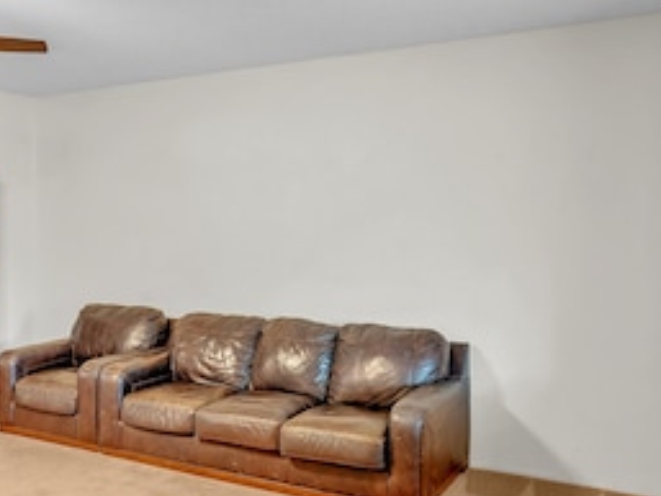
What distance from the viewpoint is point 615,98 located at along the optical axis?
4.42m

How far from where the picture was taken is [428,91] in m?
4.83

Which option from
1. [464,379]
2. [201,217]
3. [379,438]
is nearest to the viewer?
[379,438]

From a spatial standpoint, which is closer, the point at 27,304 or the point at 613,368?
the point at 613,368

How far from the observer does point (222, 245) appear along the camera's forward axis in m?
5.52

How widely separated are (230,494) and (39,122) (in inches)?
144

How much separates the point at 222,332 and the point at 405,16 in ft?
7.42

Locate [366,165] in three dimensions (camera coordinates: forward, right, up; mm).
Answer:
(5027, 198, 508)

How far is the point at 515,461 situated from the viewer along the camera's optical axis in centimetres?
464

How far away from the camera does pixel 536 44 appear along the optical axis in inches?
180

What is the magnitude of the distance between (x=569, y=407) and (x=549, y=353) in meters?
0.30

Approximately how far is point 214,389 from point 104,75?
233 cm

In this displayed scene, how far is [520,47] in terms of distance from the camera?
461 centimetres

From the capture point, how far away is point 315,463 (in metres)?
4.11

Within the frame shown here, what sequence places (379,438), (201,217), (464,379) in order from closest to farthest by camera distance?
(379,438), (464,379), (201,217)

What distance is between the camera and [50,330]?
6.24m

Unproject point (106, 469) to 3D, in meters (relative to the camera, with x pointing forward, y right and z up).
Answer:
(4.45, -1.30, -1.27)

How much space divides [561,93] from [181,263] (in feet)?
9.00

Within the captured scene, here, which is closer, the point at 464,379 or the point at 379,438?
the point at 379,438

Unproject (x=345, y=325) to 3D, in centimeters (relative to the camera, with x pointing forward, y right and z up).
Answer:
(503, 7, -48)

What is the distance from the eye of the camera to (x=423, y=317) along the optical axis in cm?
489

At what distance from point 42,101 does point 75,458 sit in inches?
121

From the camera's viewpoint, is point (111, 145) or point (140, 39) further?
point (111, 145)
